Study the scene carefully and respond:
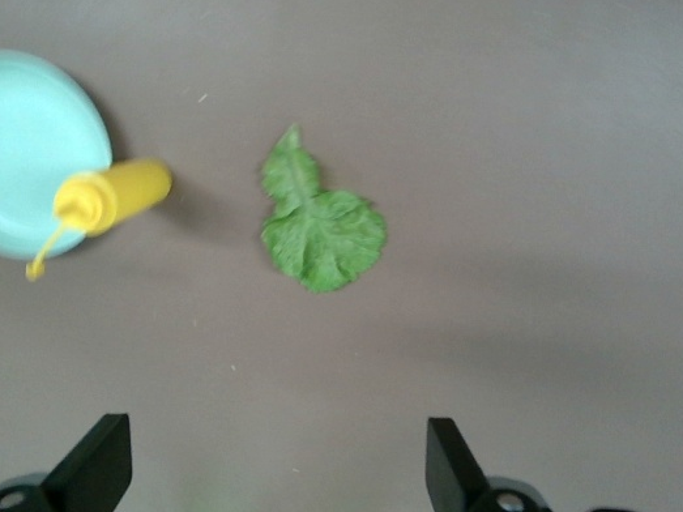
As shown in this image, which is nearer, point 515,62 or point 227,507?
point 515,62

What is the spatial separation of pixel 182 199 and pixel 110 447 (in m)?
0.414

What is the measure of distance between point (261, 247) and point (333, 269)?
0.080 metres

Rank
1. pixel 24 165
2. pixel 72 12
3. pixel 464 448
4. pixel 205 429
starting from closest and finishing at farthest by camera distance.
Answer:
pixel 464 448 → pixel 72 12 → pixel 24 165 → pixel 205 429

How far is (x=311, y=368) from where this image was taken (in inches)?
22.45

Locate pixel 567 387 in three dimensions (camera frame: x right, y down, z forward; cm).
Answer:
(24.7, 14.4, 56.8)

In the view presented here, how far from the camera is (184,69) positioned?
1.583 ft

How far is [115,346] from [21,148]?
9.36 inches

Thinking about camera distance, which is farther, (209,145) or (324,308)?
(324,308)

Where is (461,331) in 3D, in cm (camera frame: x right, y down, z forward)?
(12.8, 8.1, 55.3)

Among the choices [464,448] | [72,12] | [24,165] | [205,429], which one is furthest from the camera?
[205,429]

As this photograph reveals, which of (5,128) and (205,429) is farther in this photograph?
(205,429)

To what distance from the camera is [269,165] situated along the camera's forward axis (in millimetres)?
502

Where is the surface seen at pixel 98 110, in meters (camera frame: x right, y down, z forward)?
(-0.246, -0.148, 0.495)

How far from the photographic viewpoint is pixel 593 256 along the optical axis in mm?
526

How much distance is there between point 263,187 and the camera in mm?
514

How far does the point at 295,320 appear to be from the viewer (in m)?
0.554

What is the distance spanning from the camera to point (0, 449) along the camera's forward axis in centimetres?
61.3

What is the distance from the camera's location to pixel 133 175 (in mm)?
431

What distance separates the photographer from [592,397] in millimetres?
571

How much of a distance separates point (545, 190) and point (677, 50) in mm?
166

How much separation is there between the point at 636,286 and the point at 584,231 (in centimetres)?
8.3

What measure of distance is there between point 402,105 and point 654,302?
333mm
